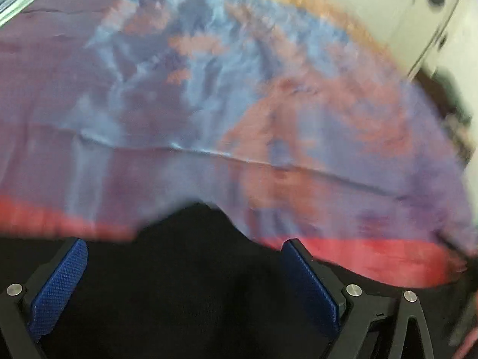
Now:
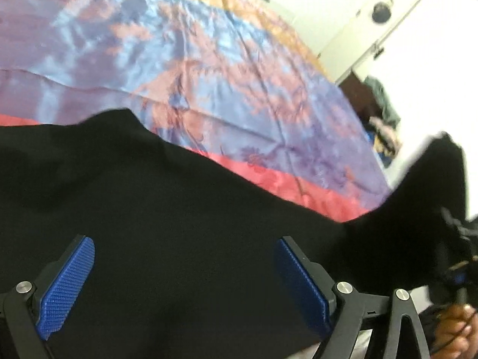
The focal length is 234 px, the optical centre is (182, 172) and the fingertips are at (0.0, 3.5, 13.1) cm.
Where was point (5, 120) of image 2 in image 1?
[26, 212]
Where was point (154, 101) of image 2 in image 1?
[248, 162]
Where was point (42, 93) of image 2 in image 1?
[76, 163]
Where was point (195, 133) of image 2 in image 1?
[305, 208]
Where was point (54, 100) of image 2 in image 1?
[96, 174]
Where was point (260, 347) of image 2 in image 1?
out of view
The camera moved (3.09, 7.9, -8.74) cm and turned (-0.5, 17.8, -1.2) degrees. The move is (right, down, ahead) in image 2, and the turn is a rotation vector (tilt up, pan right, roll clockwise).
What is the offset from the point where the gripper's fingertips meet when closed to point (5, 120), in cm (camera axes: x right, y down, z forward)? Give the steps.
Same point in image 1: (26, 212)
Lens distortion: too large to triangulate
Depth by eye ≈ 18.5 cm
Right of the camera ≈ -18.1 cm
Down from the camera ≈ -5.3 cm
From the fingertips = (right, down, depth) - fingertips = (-18.1, -5.3, 18.5) - (0.0, 3.5, 13.1) = (-18.1, -8.8, 5.4) cm
Between the fingers? no
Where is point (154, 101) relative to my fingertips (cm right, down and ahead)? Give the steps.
Same point in image 1: (248, 162)
Lens distortion: small
Corrected for the turn = (248, 162) rotated by (0.5, -17.8, 1.2) degrees = (174, 161)
Disparity in y = 161 - 101 = 60 px
Pixels from centre = 161 - 172 = -11 px
Depth = (focal length · move down - pixels from centre · move ahead) / disparity = (234 · 7.9 - (-11) · (-8.74)) / 60 = (1848.6 - 96.14) / 60 = 1752.46 / 60 = 29.2 cm
Right of the camera ≈ -3.6 cm
Down from the camera ≈ -9.2 cm
From the fingertips = (right, down, depth) - fingertips = (-3.6, -9.2, 29.2) - (0.0, 3.5, 13.1) = (-3.6, -12.7, 16.1) cm
Between the fingers? no
